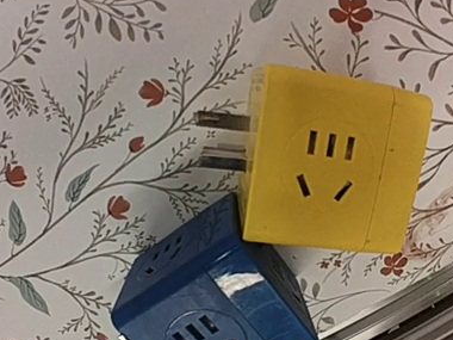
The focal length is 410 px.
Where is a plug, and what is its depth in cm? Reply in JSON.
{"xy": [330, 160], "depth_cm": 12.6}
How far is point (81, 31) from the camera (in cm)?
16.3
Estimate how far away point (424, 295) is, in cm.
23.5
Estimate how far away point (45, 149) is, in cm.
18.1
